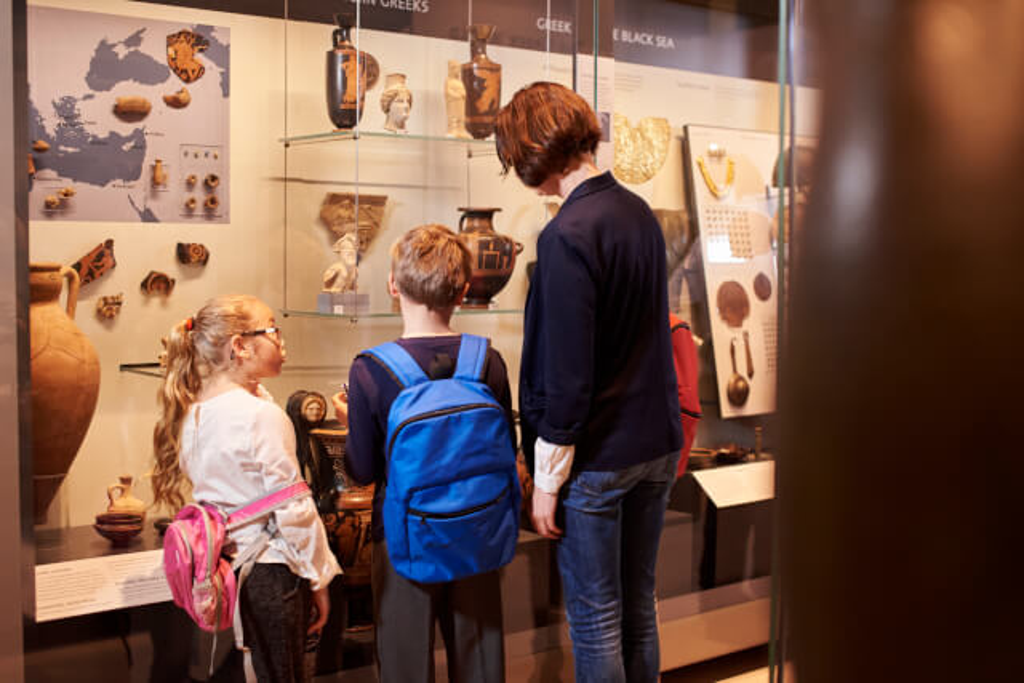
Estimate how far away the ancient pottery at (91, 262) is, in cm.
252.5
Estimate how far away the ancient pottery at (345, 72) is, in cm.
284.4
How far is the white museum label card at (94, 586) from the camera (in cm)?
228.1
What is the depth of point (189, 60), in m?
2.672
